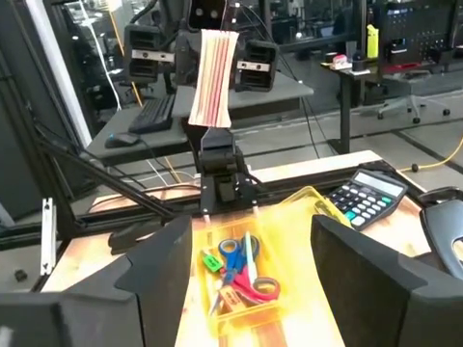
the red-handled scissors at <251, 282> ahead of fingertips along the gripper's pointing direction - 28.7 cm
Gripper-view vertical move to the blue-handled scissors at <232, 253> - down
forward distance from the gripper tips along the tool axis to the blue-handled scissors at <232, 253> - 36.2 cm
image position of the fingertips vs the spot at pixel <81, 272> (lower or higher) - higher
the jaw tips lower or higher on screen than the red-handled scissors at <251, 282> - higher
